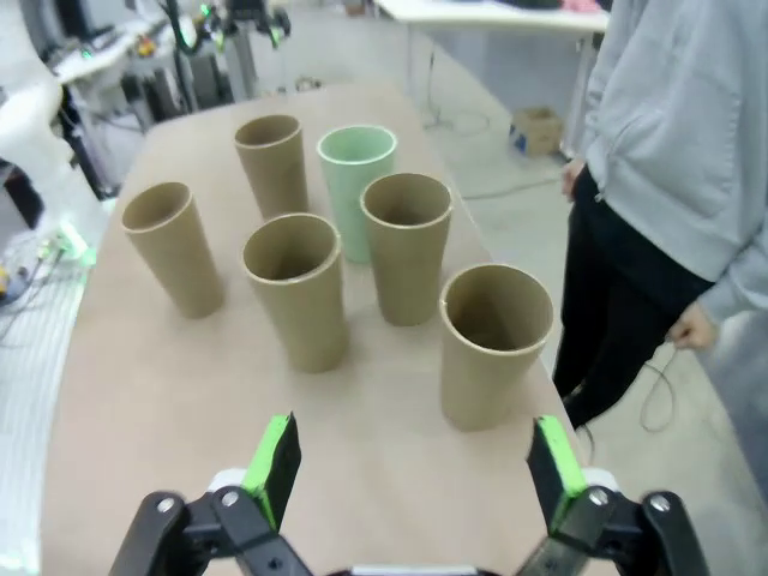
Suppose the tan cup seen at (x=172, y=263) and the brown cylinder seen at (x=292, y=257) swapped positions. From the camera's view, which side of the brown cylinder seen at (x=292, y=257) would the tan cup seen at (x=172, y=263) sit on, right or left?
right
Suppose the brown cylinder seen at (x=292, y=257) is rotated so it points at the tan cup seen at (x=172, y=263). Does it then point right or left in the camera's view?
left
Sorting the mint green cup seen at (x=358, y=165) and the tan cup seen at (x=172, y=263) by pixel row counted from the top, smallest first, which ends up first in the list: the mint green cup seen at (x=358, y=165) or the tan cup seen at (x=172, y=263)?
the mint green cup
